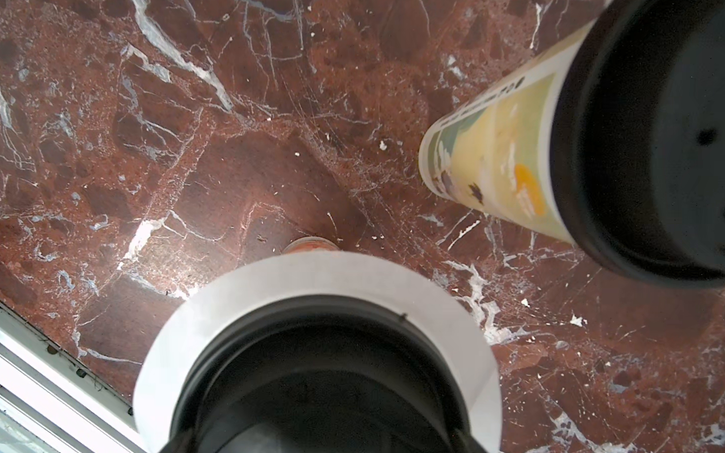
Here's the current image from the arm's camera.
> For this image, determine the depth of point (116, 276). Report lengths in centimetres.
I'd estimate 24.2 cm.
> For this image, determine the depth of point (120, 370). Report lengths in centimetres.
I'd estimate 25.1 cm.
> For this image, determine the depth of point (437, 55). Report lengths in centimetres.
I'd estimate 26.3 cm.
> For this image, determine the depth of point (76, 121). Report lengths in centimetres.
I'd estimate 22.5 cm.
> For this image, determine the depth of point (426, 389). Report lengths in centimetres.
I'd estimate 9.3 cm.
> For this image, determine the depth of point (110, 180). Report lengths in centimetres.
I'd estimate 23.3 cm.
